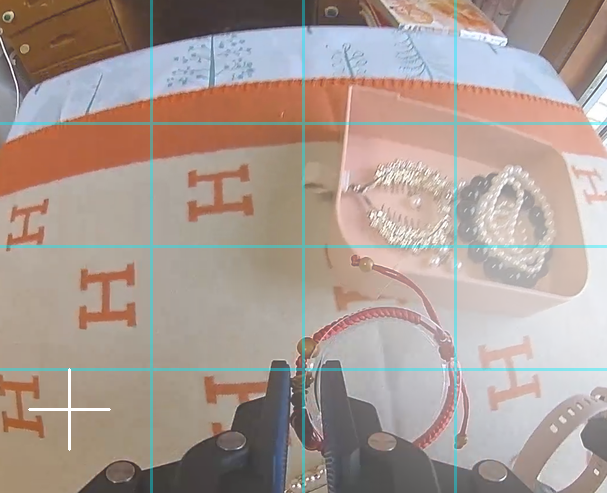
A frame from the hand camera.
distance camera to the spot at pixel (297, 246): 23 centimetres.
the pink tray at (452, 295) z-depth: 20 centimetres.
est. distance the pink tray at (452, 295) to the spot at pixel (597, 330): 15 centimetres.
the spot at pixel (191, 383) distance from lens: 20 centimetres.
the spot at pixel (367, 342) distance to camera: 21 centimetres.
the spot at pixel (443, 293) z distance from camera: 20 centimetres.
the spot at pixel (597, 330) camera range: 21 centimetres.
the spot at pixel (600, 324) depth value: 21 centimetres.
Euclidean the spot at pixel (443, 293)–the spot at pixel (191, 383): 16 centimetres.
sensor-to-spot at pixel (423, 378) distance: 20 centimetres.
